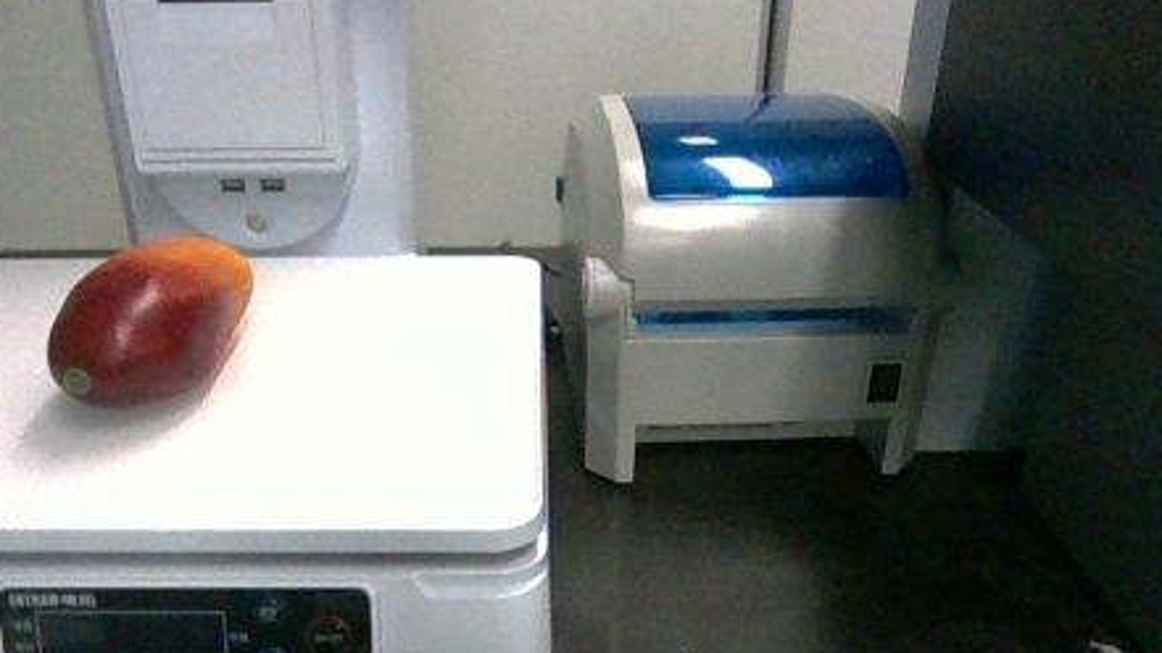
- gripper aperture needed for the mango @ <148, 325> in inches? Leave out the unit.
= 2.9
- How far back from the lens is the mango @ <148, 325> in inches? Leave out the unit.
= 16.2
